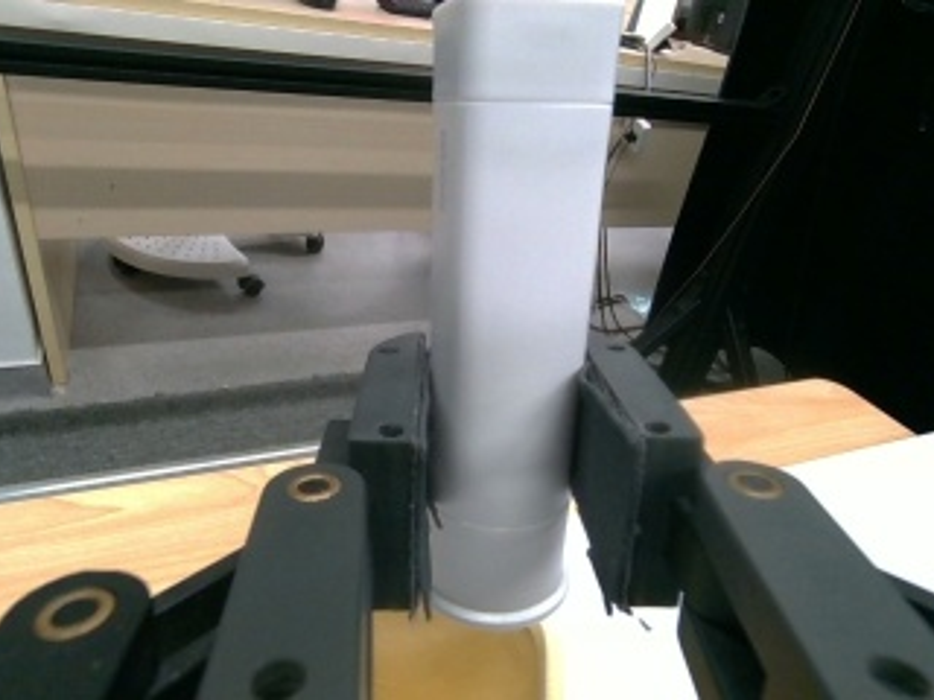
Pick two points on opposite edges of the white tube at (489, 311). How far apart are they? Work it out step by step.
Physical size ≈ 2.2 cm
Endpoints: (432, 311), (586, 313)
Apparent size = √((586 − 432)² + (313 − 311)²) = 154 px
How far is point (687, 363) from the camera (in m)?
1.441
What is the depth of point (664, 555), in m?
0.079
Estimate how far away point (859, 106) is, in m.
1.185
